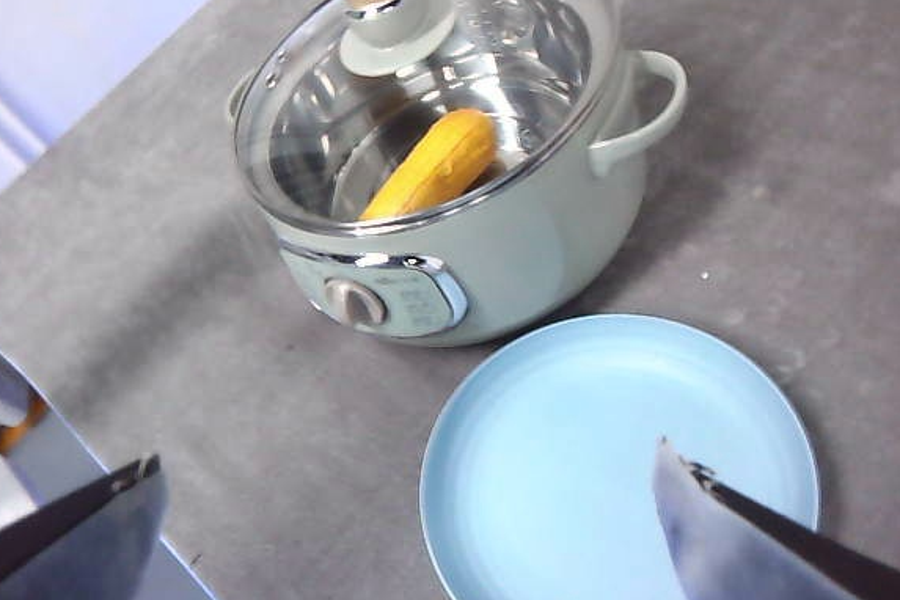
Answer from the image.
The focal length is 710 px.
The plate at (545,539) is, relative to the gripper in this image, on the right.
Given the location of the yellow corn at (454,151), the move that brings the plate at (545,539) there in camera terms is 4 cm left, 23 cm up and 8 cm forward.
